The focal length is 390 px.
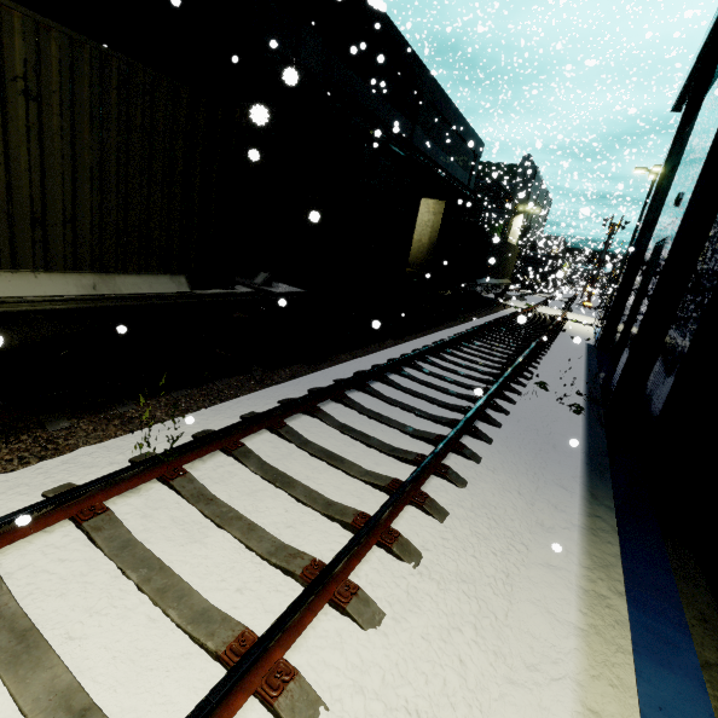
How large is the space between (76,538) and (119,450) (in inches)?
56.6

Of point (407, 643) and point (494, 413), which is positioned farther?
point (494, 413)

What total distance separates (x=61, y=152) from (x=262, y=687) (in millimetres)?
5098

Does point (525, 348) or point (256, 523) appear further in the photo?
point (525, 348)

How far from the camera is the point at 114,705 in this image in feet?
7.29

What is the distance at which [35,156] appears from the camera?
3871 mm

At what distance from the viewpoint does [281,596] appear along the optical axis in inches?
119

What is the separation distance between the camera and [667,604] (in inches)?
149

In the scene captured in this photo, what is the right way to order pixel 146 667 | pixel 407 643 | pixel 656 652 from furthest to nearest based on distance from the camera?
pixel 656 652, pixel 407 643, pixel 146 667

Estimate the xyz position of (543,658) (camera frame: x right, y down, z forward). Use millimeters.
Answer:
(1444, 2328, 3064)

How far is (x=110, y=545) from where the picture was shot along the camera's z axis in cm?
313

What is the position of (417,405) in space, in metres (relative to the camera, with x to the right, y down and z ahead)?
(1.09, 0.84, 7.08)

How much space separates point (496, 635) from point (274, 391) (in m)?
4.71

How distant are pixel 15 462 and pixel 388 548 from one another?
3852mm

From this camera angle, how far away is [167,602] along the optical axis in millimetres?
2788

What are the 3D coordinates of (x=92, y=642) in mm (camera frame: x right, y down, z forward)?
(-1663, 1771, 2499)

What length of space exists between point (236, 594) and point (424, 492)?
220 cm

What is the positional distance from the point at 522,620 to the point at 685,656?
137 cm

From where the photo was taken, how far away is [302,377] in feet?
25.2

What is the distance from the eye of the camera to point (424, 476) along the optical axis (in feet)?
15.3

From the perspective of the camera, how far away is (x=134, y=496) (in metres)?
3.70

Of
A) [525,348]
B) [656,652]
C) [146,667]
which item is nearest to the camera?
[146,667]

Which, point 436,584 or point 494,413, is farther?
point 494,413
